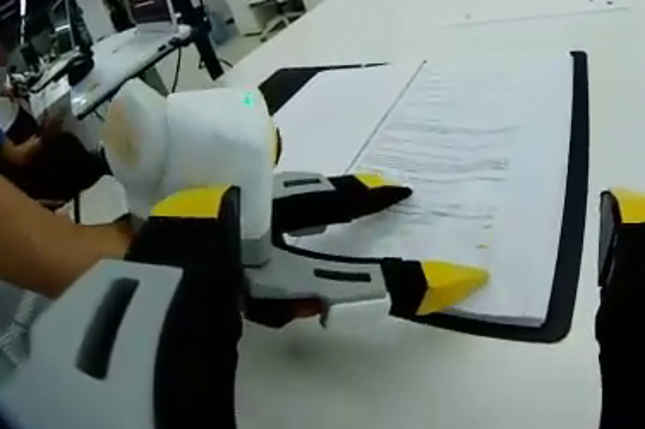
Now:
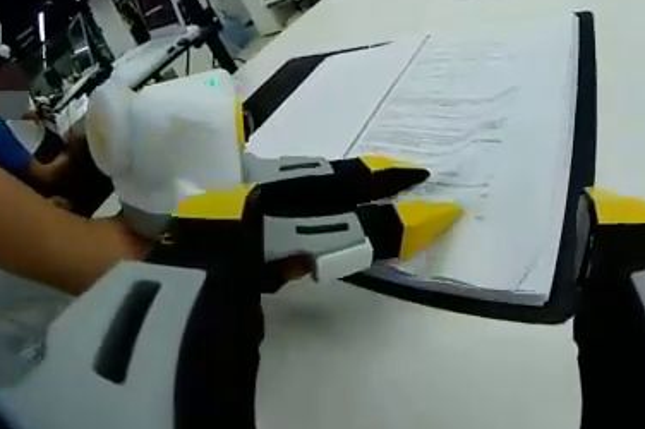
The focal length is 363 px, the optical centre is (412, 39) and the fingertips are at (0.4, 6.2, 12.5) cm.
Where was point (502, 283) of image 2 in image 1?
[501, 308]
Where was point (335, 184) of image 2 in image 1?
[334, 200]
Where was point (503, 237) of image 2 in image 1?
[504, 266]
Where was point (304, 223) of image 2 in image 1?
[324, 267]
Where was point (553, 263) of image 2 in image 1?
[548, 290]
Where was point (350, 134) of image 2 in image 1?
[349, 155]
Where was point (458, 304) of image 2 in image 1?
[460, 325]
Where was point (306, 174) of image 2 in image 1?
[309, 190]
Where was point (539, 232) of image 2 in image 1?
[537, 261]
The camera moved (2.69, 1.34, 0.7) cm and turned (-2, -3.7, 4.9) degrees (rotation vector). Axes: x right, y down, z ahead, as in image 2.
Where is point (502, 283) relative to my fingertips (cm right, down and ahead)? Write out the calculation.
In image 1: (501, 308)
Lens distortion: too large to triangulate
Depth by eye ≈ 14.8 cm
Right of the camera ≈ 4.5 cm
Down from the camera ≈ 12.2 cm
From the fingertips = (right, down, depth) − fingertips = (4.5, 12.2, 14.8) − (0.4, 6.2, 12.5) = (4.1, 6.0, 2.3) cm
If I closed now, would that point be between the fingertips? no
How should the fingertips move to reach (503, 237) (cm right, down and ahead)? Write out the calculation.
In image 1: (504, 266)
Lens distortion: too large to triangulate
Depth by eye ≈ 17.3 cm
Right of the camera ≈ 5.0 cm
Down from the camera ≈ 10.8 cm
From the fingertips = (right, down, depth) − fingertips = (5.0, 10.8, 17.3) − (0.4, 6.2, 12.5) = (4.6, 4.6, 4.8) cm
If I closed now, would that point be between the fingertips? no
